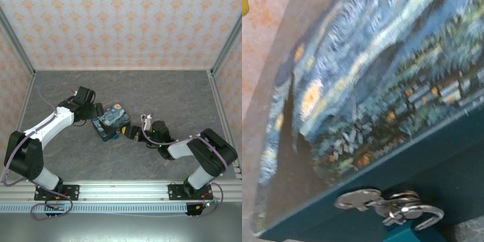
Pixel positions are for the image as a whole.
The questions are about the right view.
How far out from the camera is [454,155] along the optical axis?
11.6 centimetres

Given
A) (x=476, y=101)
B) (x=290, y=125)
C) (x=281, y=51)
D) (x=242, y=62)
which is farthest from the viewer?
(x=242, y=62)

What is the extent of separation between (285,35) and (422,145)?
1.708 feet

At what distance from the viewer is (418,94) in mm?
110

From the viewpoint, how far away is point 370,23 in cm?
15.5

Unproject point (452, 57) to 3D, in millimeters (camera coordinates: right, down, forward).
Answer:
(26, -18, 103)

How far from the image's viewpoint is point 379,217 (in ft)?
0.531

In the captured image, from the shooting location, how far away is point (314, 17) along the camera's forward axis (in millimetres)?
487

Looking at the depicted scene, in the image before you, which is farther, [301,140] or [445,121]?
[301,140]

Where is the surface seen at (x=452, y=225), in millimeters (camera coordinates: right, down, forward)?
(45, 52, 174)

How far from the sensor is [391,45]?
134 millimetres

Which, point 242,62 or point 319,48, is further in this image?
point 242,62

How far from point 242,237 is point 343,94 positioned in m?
0.338

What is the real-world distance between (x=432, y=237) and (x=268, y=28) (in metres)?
0.626

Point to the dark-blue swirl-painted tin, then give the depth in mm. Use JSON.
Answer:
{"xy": [425, 39], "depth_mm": 118}

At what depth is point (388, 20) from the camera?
143 mm

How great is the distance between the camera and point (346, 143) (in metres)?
0.137

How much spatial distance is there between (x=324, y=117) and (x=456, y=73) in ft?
0.254
